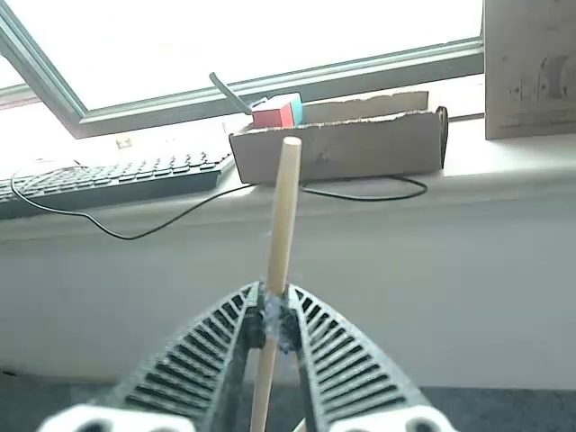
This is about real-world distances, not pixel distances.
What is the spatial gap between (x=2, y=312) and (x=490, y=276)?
0.67 metres

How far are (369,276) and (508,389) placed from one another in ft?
0.66

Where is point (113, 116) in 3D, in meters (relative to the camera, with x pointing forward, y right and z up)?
(0.771, -0.349, 0.189)

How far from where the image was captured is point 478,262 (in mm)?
393

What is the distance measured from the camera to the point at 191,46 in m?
0.68

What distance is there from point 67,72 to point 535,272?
0.82 m

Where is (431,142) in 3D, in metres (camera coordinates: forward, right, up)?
(0.308, 0.101, 0.056)

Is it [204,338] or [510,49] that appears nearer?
[204,338]

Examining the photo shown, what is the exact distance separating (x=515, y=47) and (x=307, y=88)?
0.39 m

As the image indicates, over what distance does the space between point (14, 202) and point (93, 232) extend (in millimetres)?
85

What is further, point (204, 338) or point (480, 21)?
point (480, 21)

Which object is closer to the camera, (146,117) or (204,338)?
(204,338)

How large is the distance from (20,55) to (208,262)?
544mm

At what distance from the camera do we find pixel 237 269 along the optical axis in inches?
18.35

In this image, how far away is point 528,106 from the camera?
0.35m

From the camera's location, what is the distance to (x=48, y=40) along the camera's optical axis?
70.5 cm

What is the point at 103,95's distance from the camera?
2.581 ft

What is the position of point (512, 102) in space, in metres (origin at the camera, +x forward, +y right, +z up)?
(0.355, 0.187, 0.100)

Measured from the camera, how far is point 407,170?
0.33m

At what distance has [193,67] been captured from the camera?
28.08 inches

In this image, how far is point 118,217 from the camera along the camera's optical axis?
0.43 m

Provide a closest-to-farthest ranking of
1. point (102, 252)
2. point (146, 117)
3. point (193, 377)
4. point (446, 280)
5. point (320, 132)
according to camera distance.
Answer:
point (193, 377) → point (320, 132) → point (446, 280) → point (102, 252) → point (146, 117)

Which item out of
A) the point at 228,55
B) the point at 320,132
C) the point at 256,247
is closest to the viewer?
the point at 320,132
